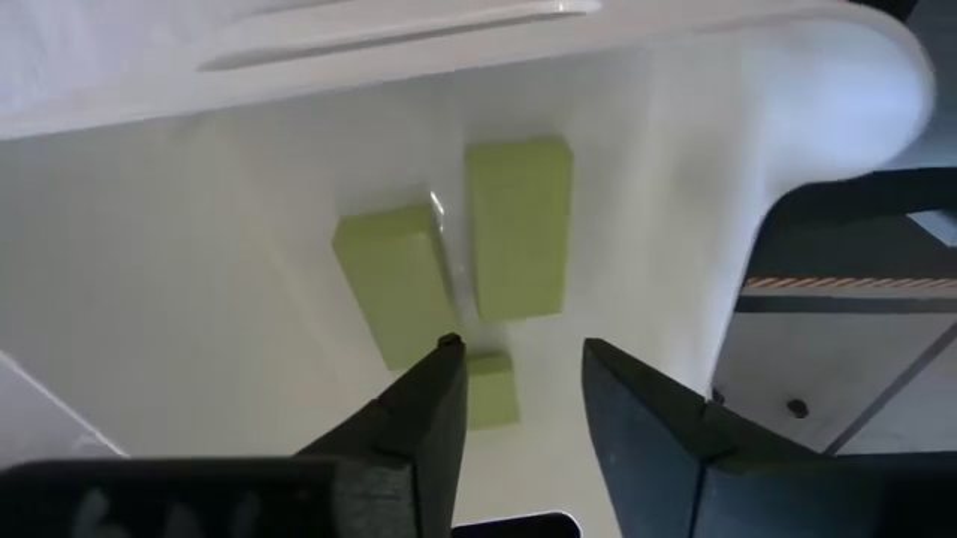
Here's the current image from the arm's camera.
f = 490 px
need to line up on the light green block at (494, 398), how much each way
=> 0.6 centimeters left and 6.3 centimeters down
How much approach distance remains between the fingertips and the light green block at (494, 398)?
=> approximately 7.6 centimeters
